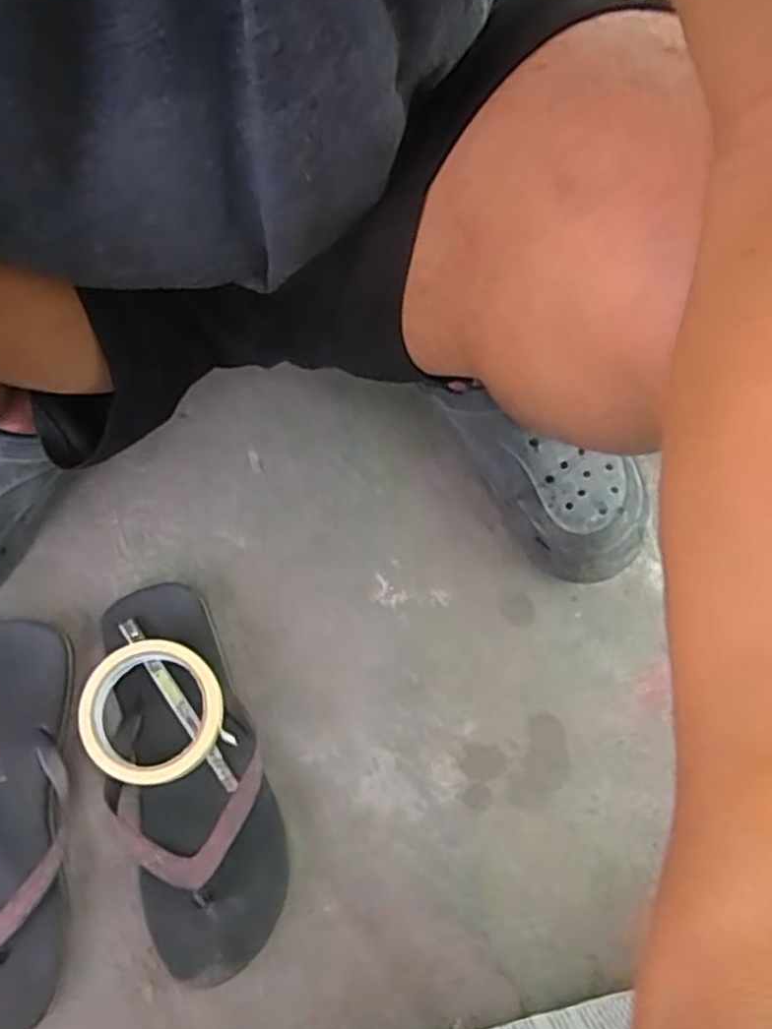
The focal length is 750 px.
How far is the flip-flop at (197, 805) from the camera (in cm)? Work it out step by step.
Endpoints: (121, 597), (242, 970)
True size ≈ 27.5 cm
Size in pixels = sqrt((242 - 121)^2 + (970 - 597)^2) = 392 px
Depth = focal length * true size / size in pixels = 750 * 27.5 / 392 = 52.6 cm
